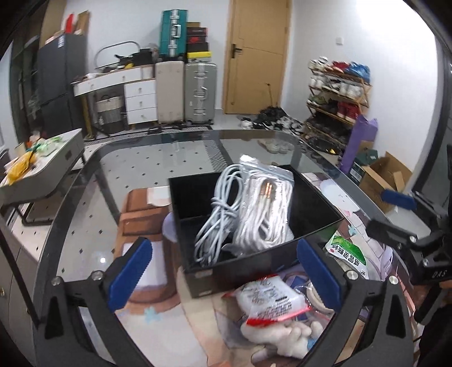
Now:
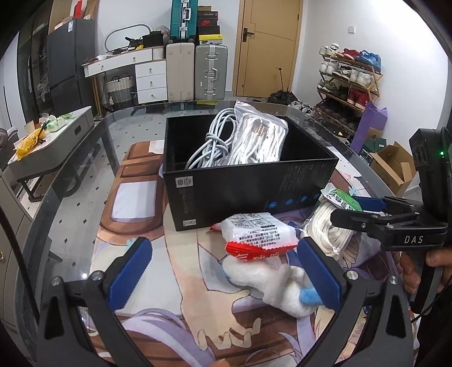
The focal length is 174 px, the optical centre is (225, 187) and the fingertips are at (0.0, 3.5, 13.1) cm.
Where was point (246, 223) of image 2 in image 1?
[262, 296]
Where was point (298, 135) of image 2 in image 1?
[303, 187]
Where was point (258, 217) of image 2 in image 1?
[270, 285]
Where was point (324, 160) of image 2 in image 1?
[330, 224]
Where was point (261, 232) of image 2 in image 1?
[276, 306]
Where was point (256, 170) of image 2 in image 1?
[269, 252]
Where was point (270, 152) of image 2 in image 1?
[279, 216]
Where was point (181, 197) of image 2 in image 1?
[199, 281]
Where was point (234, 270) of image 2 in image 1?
[252, 334]
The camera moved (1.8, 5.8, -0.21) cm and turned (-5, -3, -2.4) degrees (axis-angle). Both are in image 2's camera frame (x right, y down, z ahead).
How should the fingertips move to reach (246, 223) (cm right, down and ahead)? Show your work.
Match in image 1: (262, 296)
Lens distortion: too large to triangulate
Estimated depth ≈ 13.7 cm
Right of the camera = (x - centre x) × depth / focal length = (246 - 225) × 13.7 / 174 = 1.7 cm
Down from the camera = (y - centre y) × depth / focal length = (223 - 187) × 13.7 / 174 = 2.8 cm
Offset = (right, down, depth) - fingertips = (1.7, 2.8, 13.7) - (0.0, 3.5, 13.1) = (1.7, -0.7, 0.6) cm
Between the fingers? maybe
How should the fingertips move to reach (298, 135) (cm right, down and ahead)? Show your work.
Match in image 1: (303, 187)
Lens distortion: too large to triangulate
Estimated depth ≈ 22.1 cm
Right of the camera ≈ 10.3 cm
Down from the camera ≈ -7.4 cm
Offset = (right, down, depth) - fingertips = (10.3, -7.4, 22.1) - (0.0, 3.5, 13.1) = (10.3, -10.9, 9.0) cm
Between the fingers? no
